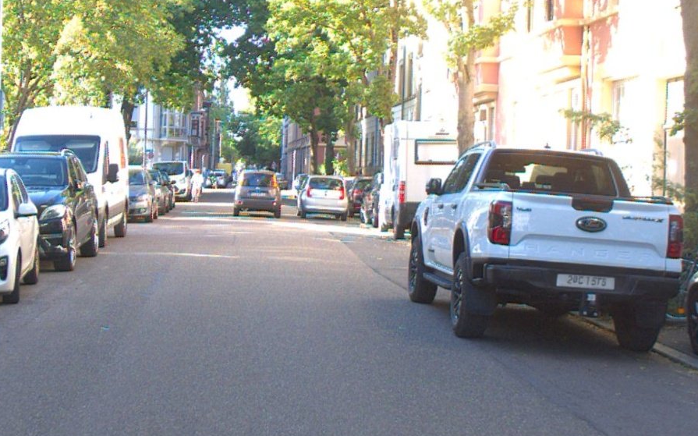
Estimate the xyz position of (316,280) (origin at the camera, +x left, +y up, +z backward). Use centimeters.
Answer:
(47, -83, -1759)

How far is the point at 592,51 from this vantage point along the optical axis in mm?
29473

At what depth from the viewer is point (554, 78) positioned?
107 feet

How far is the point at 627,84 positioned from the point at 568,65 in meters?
2.42

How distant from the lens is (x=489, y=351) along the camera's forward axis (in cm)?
1123

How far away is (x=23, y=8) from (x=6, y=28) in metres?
1.24

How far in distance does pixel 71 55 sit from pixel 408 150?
13099 mm

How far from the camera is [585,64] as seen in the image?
2969cm

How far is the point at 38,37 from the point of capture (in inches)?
1541

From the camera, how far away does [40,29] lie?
129 feet

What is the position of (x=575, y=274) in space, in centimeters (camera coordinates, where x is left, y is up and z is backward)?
(-201, -48, -1138)

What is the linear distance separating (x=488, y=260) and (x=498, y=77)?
28.8 m

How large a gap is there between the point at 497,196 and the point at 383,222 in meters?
24.6

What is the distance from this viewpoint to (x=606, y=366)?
1076 centimetres

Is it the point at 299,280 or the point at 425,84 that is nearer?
the point at 299,280

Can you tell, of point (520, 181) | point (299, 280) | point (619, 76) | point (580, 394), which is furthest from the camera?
point (619, 76)

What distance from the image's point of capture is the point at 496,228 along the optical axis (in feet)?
36.4

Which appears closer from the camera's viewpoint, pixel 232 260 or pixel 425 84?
pixel 232 260

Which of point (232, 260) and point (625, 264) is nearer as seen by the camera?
point (625, 264)

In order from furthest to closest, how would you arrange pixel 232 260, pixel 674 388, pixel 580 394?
1. pixel 232 260
2. pixel 674 388
3. pixel 580 394

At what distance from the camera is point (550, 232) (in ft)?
37.3

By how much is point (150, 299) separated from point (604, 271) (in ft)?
18.7

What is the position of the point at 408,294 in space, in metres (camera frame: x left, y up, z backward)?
(-0.74, -0.92, -16.12)
